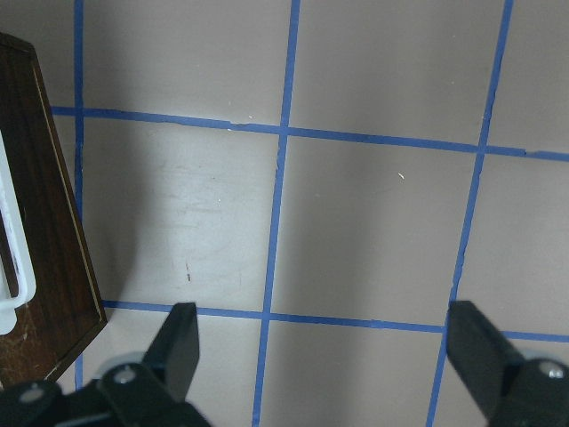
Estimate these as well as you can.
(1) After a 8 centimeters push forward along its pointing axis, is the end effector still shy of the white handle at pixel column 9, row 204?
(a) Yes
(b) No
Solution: a
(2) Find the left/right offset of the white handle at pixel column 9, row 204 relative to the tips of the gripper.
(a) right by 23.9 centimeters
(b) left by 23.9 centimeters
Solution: b
